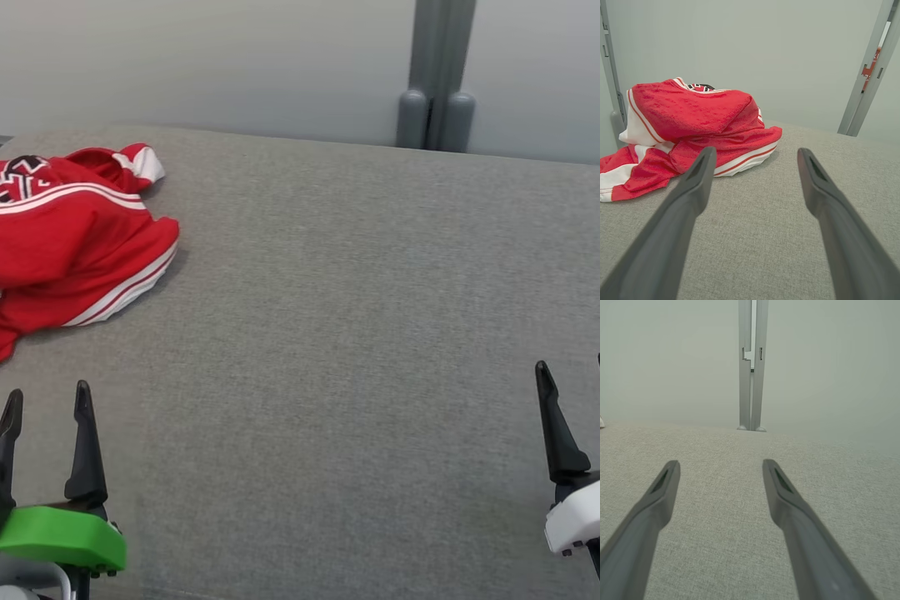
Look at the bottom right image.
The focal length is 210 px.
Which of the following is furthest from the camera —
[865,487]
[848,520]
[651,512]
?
[865,487]

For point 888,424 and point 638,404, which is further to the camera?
point 638,404

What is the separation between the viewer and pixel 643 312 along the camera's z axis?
2.042 feet

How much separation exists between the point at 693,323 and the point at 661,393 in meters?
0.280

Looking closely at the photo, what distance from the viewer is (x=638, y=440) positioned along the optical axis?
1.260ft

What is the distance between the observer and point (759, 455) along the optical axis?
1.150 ft

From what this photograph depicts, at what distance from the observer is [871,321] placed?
1.827ft

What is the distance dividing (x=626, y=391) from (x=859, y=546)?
904 millimetres

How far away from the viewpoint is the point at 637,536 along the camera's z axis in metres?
0.062

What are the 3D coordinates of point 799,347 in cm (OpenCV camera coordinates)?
(13.7, -29.1, 61.2)

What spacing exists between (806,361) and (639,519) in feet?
2.156

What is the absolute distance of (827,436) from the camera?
2.388 feet

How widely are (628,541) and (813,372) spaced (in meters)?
0.670

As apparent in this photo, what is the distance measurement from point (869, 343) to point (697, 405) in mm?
542

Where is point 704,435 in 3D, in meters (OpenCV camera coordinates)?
(-0.094, -0.031, 0.419)

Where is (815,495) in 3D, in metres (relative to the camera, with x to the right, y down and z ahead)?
(0.080, 0.057, 0.273)

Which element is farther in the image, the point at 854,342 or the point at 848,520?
the point at 854,342

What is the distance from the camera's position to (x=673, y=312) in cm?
61.1

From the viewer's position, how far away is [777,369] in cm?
65.1

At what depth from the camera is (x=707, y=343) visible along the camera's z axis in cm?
64.3

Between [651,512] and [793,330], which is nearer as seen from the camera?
[651,512]

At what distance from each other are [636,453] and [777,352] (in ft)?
1.643

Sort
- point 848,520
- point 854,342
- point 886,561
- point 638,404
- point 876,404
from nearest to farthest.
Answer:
1. point 886,561
2. point 848,520
3. point 854,342
4. point 876,404
5. point 638,404
